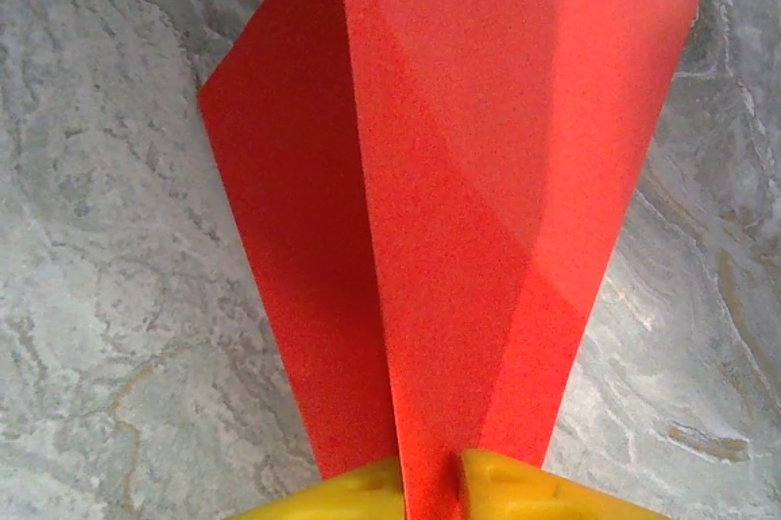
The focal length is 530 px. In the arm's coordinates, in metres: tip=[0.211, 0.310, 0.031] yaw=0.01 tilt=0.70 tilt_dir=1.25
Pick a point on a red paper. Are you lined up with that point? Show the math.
Red paper: pixel (510, 77)
Spot straight below the gripper: (439, 478)
Gap right in the image ≈ 0.021 m
Gap up in the image ≈ 0.087 m
Image right, in the arm's axes = (cos(yaw), sin(yaw)) = (cos(0.01), sin(0.01)) = (1.000, 0.010)
Image up, in the arm's axes = (-sin(yaw), cos(yaw)) = (-0.010, 1.000)
Move = gap right × image right + gap up × image up = 0.021 × (1.000, 0.010) + 0.087 × (-0.010, 1.000) = (0.020, 0.087) m
Goal = tip + move = (0.211, 0.310) + (0.020, 0.087) = (0.231, 0.397) m
Length of the move = √(0.020² + 0.087²) = 0.089 m
Lined up (within 0.02 m)? 0.089 ≥ 0.02, so no
